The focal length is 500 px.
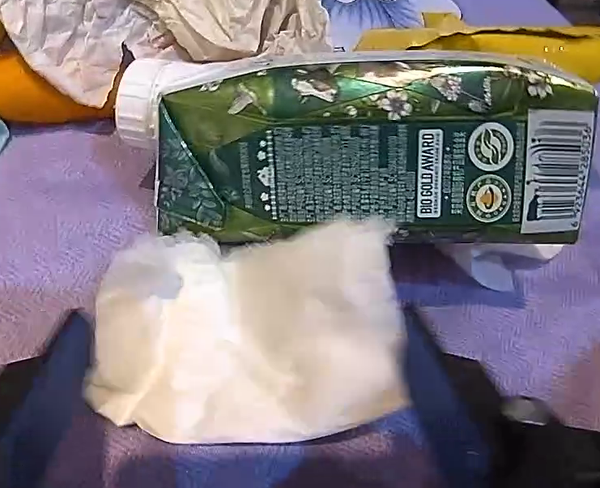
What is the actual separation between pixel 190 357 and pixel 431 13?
217 mm

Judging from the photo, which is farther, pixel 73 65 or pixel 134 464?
pixel 73 65

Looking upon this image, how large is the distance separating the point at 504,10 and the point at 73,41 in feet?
0.808

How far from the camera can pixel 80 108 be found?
0.504 ft

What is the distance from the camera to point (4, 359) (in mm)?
114

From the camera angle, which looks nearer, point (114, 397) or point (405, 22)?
point (114, 397)

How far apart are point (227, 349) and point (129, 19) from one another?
12.0 cm

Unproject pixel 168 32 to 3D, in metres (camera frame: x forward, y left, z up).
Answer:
(0.162, 0.046, 0.075)

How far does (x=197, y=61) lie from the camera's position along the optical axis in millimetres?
168

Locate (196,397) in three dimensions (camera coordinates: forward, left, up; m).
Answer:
(0.108, 0.023, -0.035)

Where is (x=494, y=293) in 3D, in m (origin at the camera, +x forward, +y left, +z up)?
(0.158, -0.065, -0.018)

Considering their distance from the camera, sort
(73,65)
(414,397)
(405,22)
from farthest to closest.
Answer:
(405,22) → (73,65) → (414,397)

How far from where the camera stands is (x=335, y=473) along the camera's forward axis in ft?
0.385

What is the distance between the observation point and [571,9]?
1.464m

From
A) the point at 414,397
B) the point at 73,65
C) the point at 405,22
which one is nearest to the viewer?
the point at 414,397

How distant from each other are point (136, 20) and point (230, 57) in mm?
37

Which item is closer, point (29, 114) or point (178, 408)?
point (178, 408)

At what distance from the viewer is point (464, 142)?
11.1 cm

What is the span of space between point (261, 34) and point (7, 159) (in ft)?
0.333

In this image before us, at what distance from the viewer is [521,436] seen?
0.234 feet

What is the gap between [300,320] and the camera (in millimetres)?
107

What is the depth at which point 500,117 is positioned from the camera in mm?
109

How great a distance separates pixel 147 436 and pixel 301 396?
41 mm
